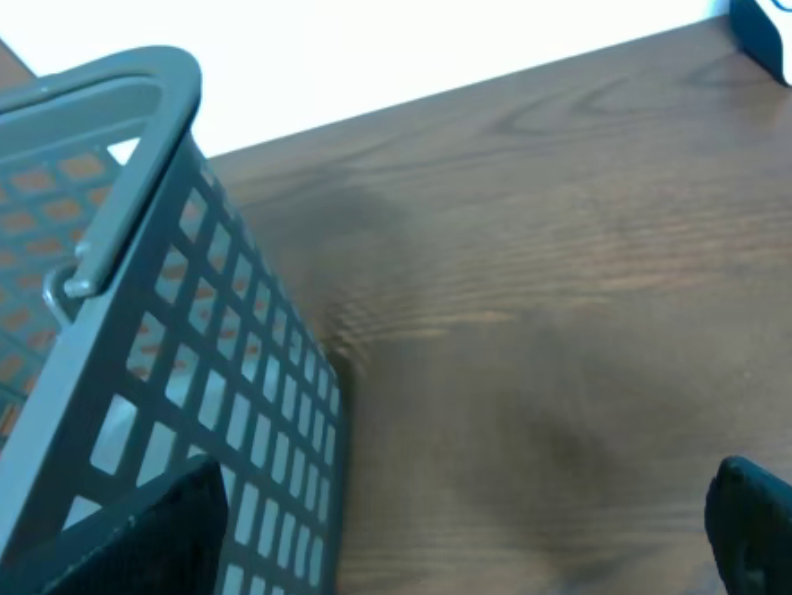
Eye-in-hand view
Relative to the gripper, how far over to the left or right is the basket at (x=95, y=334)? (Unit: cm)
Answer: Left 11 centimeters.
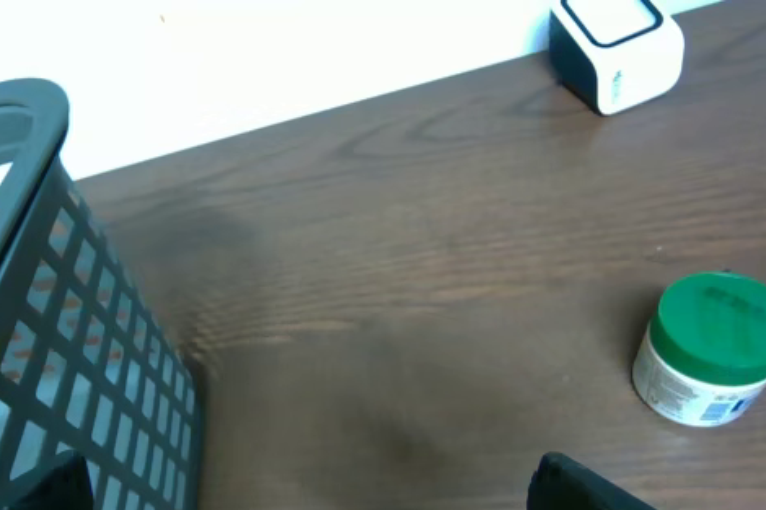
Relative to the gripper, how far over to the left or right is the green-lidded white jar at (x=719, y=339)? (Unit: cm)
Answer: Right 23 centimeters.
